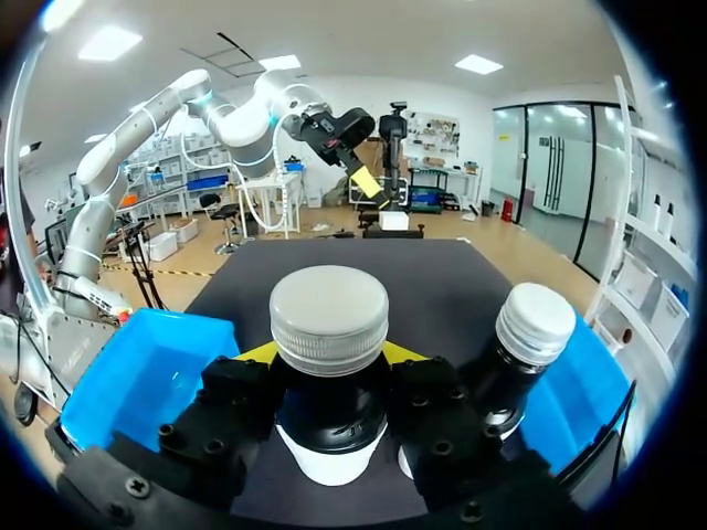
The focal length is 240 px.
Question: Which of the point at (199, 274) and the point at (421, 187) is at the greater distance from the camera? Reply in plain English.
Answer: Between the point at (421, 187) and the point at (199, 274), the one that lies farther from the camera is the point at (421, 187).

Question: Which of the point at (210, 391) and the point at (170, 261) is at the greater distance from the camera? Reply in plain English.
Answer: Checking the point at (210, 391) against the point at (170, 261), the farther from the camera turns out to be the point at (170, 261).

Question: What's the length of the vector from the point at (170, 261) to the point at (210, 391), in m? Reply in plain English.
Answer: The Euclidean distance from the point at (170, 261) to the point at (210, 391) measures 2.81 meters.

Question: Of the point at (204, 277) and the point at (170, 244), which one is farther from the camera? Reply in plain English.
Answer: Out of the point at (170, 244) and the point at (204, 277), the one further from the camera is the point at (170, 244).

Question: What distance is the point at (305, 278) from the camera at, in m? Reply in plain English.
Answer: From the lens, the point at (305, 278) is about 0.09 meters away.

Question: How far is the point at (305, 278) to the point at (170, 244), in m? Reply in plain English.
Answer: Measured point to point, the point at (305, 278) and the point at (170, 244) are 2.97 meters apart.

